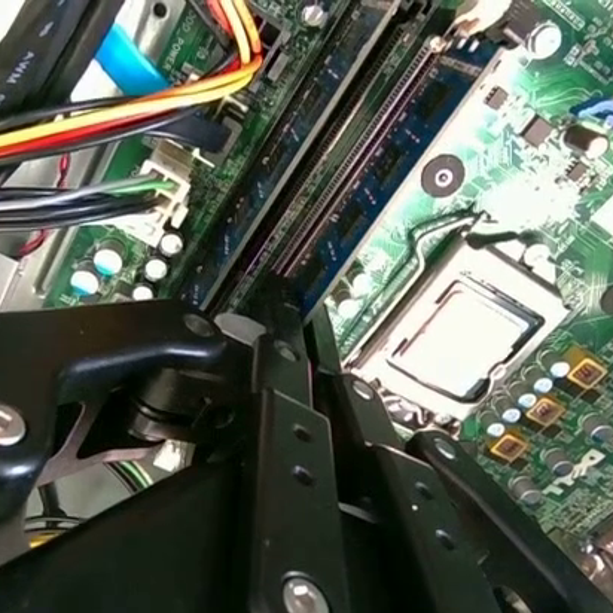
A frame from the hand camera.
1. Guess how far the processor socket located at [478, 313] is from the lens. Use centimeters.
17.9 centimeters
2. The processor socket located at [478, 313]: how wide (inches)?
2.1 inches
